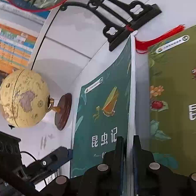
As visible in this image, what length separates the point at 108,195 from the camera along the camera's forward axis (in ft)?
0.214

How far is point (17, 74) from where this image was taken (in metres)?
0.356

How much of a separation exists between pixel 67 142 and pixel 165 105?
31.7 cm

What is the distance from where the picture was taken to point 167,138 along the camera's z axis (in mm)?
127

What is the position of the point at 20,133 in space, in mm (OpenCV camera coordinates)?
(-1066, 446, 1563)

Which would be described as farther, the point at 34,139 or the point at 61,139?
the point at 34,139

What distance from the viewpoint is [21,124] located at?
1.189ft

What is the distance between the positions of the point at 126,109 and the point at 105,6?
0.223 metres

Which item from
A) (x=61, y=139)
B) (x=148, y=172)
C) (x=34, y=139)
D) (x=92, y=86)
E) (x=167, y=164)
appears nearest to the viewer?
(x=148, y=172)

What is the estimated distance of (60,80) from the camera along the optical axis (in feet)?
1.656

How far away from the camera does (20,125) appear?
36.3 cm

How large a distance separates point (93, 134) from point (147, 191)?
13.8 centimetres

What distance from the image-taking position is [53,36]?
36.3 centimetres

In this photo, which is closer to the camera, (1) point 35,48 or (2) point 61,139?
(1) point 35,48

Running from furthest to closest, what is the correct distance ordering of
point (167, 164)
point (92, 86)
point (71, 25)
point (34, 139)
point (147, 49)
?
point (34, 139), point (71, 25), point (92, 86), point (147, 49), point (167, 164)

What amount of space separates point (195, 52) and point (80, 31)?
0.317 meters

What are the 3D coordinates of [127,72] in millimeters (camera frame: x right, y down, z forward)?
(36, -31, 161)

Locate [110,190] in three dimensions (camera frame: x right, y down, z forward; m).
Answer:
(0.005, 0.053, 0.064)

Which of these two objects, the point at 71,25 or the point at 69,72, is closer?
the point at 71,25

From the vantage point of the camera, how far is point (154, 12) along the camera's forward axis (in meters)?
0.213

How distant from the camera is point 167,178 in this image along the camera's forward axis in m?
0.058

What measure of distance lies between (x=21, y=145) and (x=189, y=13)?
192.0 cm

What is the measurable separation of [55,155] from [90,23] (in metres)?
0.331
